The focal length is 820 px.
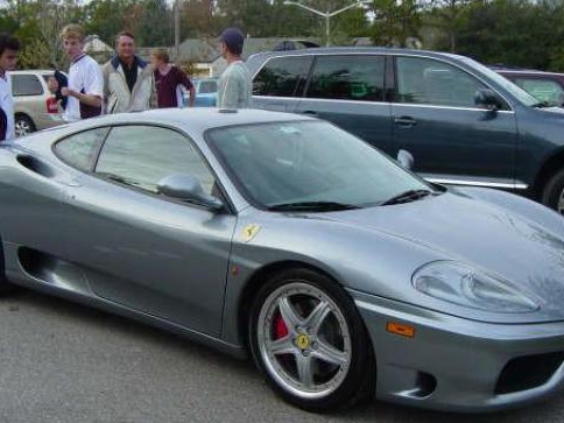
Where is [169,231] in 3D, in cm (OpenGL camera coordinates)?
(-55, -10, -405)

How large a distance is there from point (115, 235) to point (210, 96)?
60.9ft

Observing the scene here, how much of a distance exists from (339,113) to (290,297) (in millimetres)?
4587

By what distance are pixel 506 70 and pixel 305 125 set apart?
8.26 m

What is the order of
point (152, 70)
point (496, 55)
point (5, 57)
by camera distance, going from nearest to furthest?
point (5, 57), point (152, 70), point (496, 55)

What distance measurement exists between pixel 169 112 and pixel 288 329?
1671 millimetres

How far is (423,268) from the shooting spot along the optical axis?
11.1 ft

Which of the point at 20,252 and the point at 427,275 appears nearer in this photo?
the point at 427,275

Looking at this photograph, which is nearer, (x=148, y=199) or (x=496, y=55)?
(x=148, y=199)

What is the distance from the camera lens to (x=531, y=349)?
10.3ft

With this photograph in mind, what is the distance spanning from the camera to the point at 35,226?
481 cm

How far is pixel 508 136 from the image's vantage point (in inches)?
286

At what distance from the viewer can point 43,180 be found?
4.84 m

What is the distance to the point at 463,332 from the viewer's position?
3.13 meters

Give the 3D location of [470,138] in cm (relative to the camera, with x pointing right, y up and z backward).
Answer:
(169, 66, -739)

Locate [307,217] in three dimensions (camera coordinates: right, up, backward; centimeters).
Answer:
(12, -3, -378)

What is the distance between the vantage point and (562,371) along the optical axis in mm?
3275

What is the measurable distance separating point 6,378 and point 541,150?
16.2 feet

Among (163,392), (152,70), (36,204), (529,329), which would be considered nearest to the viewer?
(529,329)

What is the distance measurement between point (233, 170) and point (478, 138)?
3.86 meters

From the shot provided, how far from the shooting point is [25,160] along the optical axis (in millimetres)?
5058

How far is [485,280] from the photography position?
3363 mm

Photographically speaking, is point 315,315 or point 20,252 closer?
point 315,315
